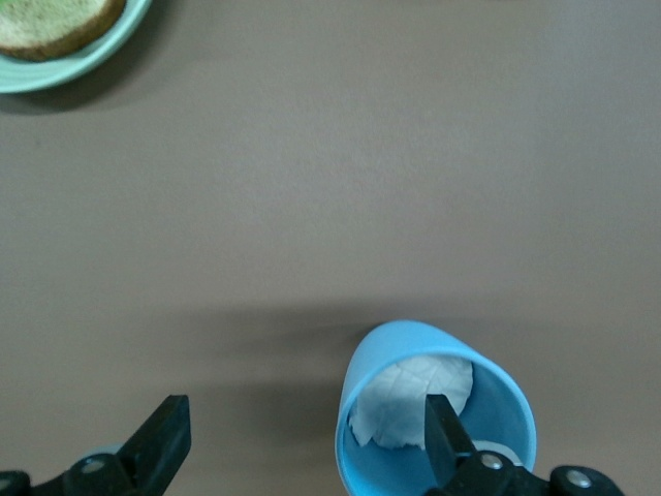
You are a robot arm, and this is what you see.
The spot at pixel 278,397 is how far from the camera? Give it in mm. About 259 millimeters.
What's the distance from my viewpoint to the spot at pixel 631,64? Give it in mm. Roughly 246 millimeters from the viewpoint.
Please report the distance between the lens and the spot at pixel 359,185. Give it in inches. Depth: 9.9 inches.
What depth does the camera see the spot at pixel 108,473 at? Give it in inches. Looks like 3.9 inches.
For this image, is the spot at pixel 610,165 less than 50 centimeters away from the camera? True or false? true
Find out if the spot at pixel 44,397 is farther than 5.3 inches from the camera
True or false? true
